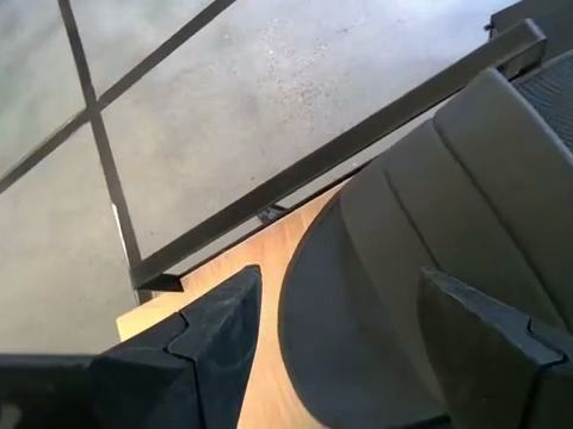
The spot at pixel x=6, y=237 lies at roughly 1.810 meters from the camera.
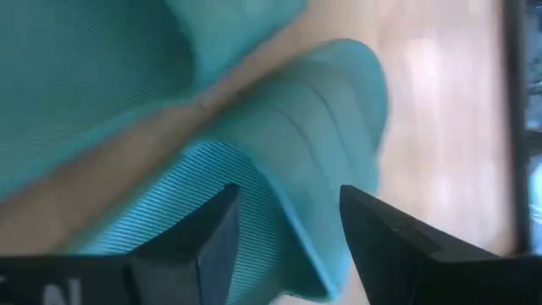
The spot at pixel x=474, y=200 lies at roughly 0.363 meters from the camera.
